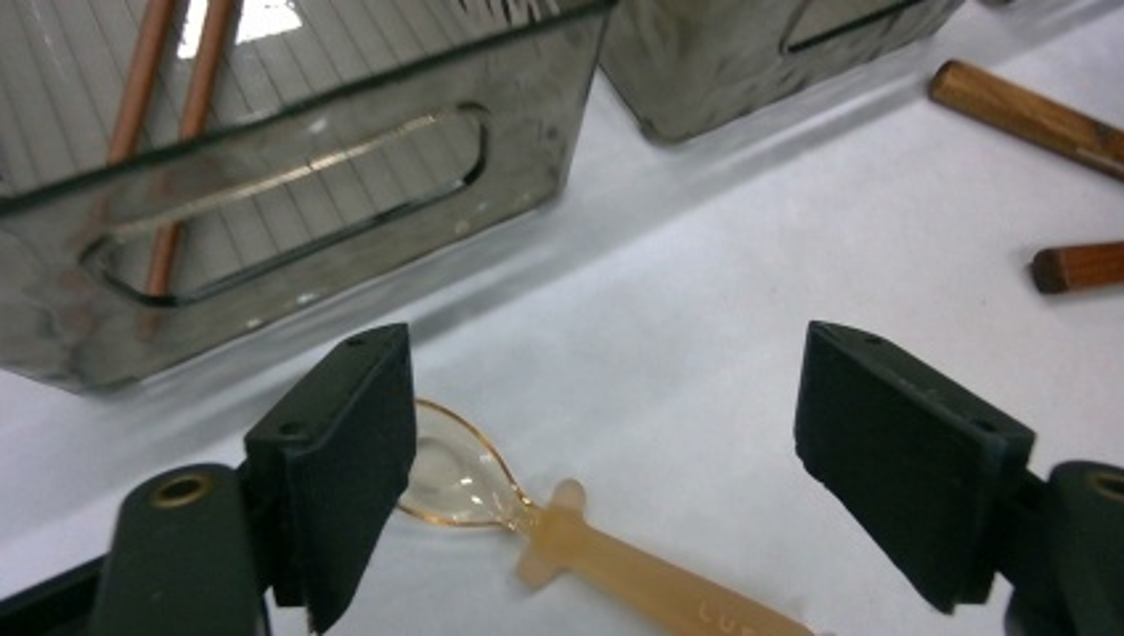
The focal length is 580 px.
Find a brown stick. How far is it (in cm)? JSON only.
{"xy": [992, 99], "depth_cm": 21.9}
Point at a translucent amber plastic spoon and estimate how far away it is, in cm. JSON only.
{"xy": [465, 494], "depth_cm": 15.3}
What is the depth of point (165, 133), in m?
0.18
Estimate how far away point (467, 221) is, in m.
0.17
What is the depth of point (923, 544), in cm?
7.4
